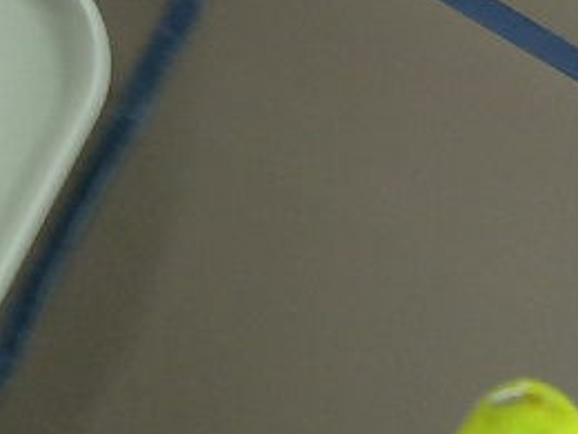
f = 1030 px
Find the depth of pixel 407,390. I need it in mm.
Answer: 334 millimetres.
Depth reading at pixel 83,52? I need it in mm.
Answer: 311 millimetres.
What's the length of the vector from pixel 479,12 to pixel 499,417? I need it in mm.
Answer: 226 millimetres.
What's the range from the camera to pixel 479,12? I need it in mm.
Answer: 327 millimetres.
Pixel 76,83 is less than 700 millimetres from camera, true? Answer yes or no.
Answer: Yes.
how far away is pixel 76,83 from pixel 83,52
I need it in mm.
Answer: 9 millimetres.
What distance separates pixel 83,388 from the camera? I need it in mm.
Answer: 324 millimetres.
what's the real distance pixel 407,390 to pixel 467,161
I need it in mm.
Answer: 76 millimetres.
